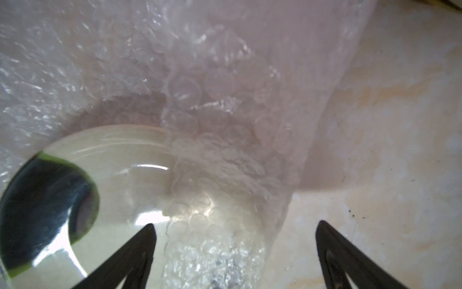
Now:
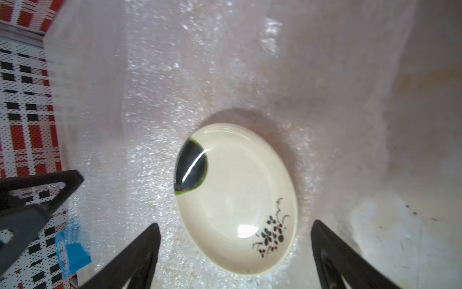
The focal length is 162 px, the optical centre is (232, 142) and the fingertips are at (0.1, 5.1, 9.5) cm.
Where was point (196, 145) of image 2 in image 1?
[67, 166]
